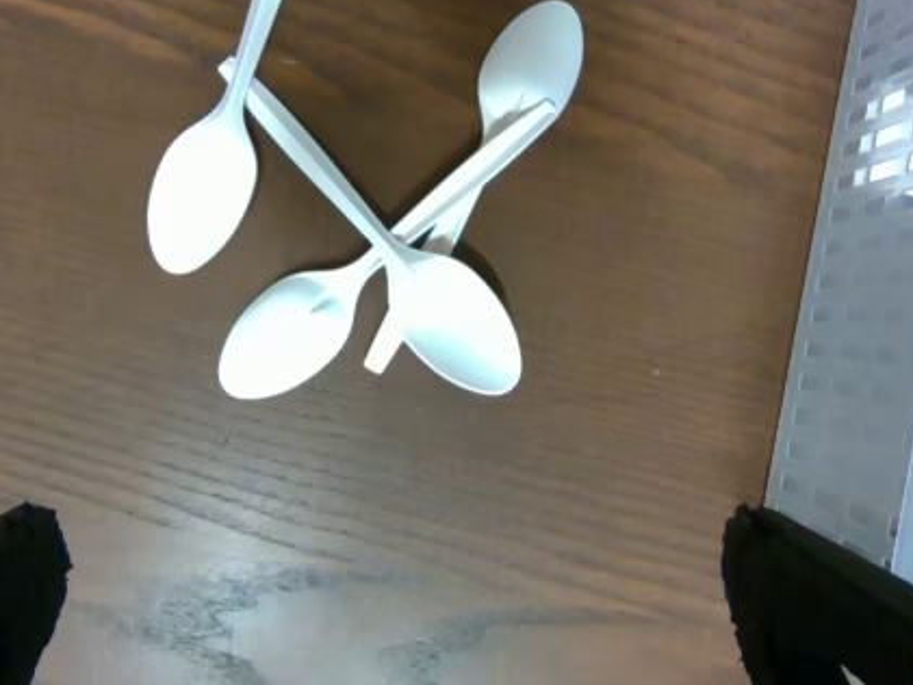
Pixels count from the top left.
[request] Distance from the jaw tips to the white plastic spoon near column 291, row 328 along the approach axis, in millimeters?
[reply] ~167 millimeters
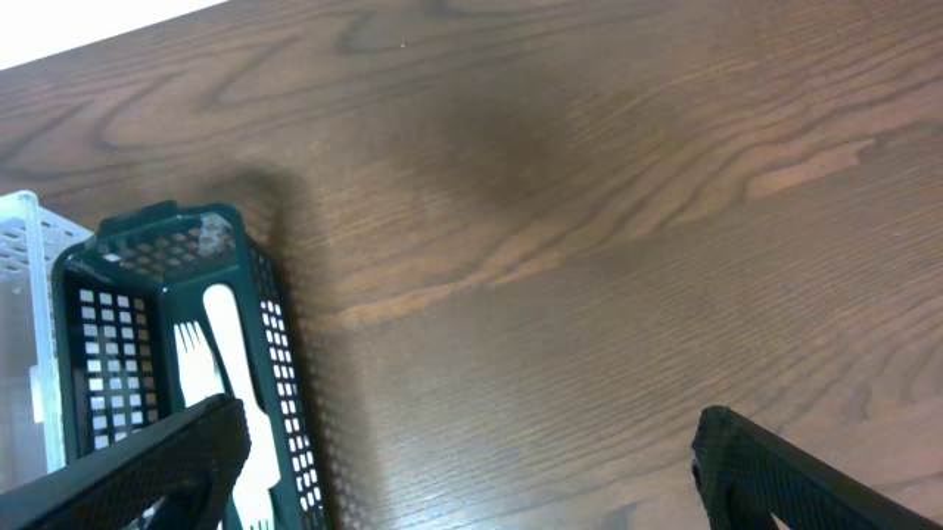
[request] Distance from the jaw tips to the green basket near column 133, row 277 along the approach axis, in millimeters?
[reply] ~244 millimeters
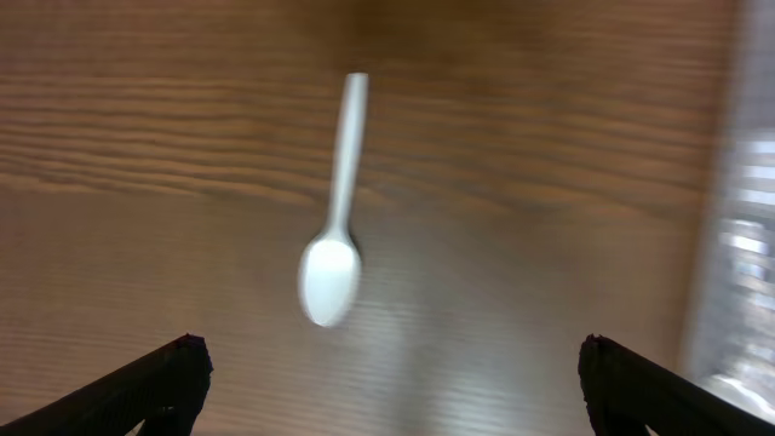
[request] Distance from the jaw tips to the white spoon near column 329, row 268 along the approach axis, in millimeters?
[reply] ~155 millimeters
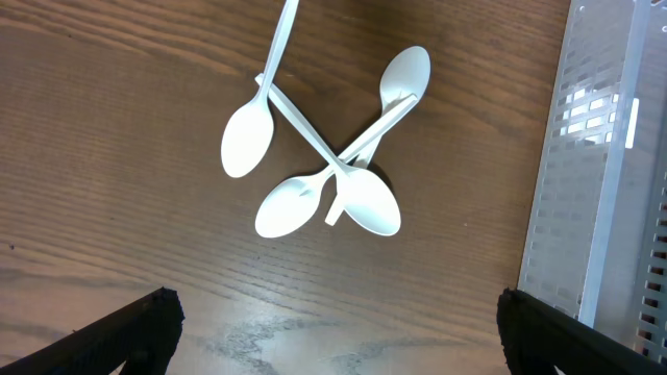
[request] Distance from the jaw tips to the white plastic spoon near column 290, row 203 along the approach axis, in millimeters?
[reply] ~168 millimeters
